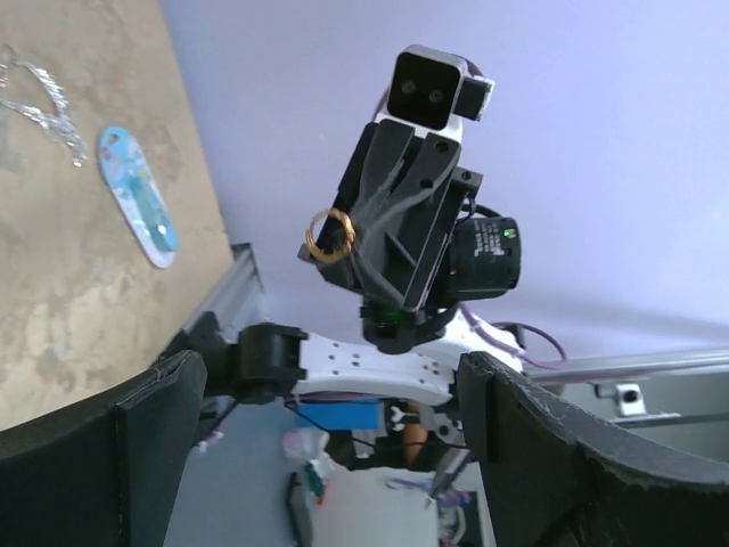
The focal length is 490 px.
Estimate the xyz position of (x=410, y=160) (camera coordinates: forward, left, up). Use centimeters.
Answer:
(28.0, -2.6, 6.5)

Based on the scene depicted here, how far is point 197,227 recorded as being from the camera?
686 millimetres

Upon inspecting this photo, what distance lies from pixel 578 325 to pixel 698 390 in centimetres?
255.3

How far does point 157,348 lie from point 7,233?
0.222 m

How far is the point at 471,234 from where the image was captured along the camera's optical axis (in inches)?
13.84

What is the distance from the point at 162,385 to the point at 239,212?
739 mm

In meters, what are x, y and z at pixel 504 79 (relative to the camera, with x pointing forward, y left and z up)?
(0.679, -0.193, 0.269)

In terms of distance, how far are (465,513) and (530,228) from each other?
108.52 inches

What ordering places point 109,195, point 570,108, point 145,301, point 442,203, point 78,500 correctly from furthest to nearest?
point 570,108 > point 145,301 > point 109,195 > point 442,203 > point 78,500

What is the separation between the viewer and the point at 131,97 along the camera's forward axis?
560 millimetres

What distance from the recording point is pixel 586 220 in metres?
0.755

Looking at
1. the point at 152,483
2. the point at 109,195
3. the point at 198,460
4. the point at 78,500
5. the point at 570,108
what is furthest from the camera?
the point at 570,108

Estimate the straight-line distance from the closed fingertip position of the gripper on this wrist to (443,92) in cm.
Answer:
21.6

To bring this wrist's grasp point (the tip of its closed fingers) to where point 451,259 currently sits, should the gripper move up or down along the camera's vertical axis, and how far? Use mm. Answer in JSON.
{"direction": "up", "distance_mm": 37}

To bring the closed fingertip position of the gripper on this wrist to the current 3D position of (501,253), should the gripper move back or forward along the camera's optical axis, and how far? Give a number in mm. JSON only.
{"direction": "forward", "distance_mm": 202}

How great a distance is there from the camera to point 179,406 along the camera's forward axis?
124mm

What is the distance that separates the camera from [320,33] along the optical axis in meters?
0.683

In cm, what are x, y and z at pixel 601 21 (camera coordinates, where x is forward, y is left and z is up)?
(63.4, -30.8, 32.8)

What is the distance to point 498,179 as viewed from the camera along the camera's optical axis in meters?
0.743

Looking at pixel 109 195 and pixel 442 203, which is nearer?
pixel 442 203

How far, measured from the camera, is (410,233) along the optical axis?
0.274m

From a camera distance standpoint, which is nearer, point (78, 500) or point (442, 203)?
point (78, 500)

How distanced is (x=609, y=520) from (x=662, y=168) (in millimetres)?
776

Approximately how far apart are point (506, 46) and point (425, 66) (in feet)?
1.421

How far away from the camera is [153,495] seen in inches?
4.28

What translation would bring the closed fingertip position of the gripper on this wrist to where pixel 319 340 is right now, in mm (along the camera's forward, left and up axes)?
(418, 44, -51)

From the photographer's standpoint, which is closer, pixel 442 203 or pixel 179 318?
pixel 442 203
